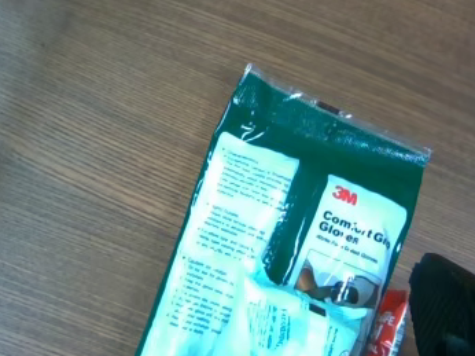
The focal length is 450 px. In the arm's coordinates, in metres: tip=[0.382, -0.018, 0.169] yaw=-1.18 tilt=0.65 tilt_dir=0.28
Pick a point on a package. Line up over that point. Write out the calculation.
Package: pixel (298, 217)
Where the gripper would land: (151, 237)
Error right in the picture ≈ 0.087 m
Error up in the picture ≈ 0.013 m
Picture right, in the arm's axes = (cos(yaw), sin(yaw)) = (cos(-1.18), sin(-1.18)) = (0.381, -0.925)
Picture up, in the arm's axes = (-sin(yaw), cos(yaw)) = (0.925, 0.381)
Move = error right × picture right + error up × picture up = 0.087 × (0.381, -0.925) + 0.013 × (0.925, 0.381) = (0.045, -0.076) m
Goal = tip + move = (0.382, -0.018) + (0.045, -0.076) = (0.427, -0.094) m
Length of the move = √(0.045² + (-0.076)²) = 0.088 m
Lined up before moving (within 0.02 m)? 0.088 ≥ 0.02, so no
